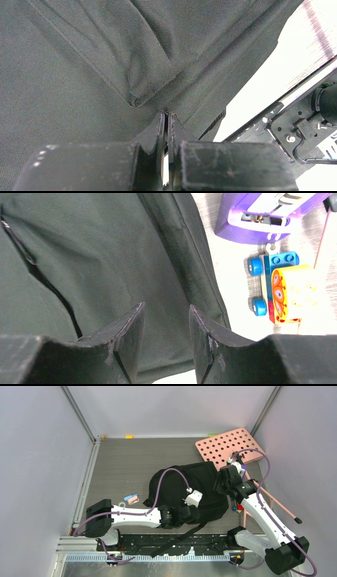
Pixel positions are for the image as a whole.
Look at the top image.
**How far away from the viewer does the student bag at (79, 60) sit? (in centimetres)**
~16.6 cm

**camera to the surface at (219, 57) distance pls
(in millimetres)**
~157 mm

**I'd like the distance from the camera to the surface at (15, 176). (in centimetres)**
~3.0 cm

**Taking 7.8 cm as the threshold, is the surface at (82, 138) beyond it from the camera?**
yes

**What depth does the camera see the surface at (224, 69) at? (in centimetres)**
~15.8 cm

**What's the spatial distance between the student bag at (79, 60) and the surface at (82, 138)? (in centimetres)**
~7.6 cm

